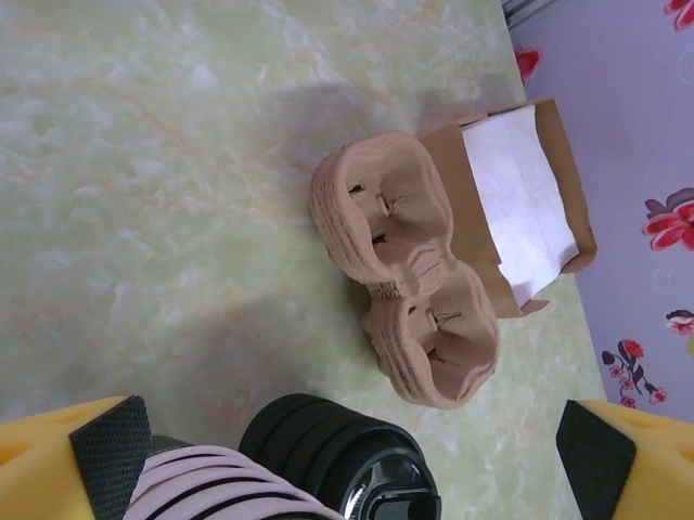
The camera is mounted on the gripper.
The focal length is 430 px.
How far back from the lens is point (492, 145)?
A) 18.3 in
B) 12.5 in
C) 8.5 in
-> A
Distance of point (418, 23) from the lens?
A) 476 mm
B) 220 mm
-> A
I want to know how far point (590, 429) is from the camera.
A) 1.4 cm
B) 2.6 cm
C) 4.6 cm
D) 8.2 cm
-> D
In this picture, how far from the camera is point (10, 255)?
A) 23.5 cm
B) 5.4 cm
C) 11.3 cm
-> A
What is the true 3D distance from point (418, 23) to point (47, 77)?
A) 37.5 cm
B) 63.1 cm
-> A
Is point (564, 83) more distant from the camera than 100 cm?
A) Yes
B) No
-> B
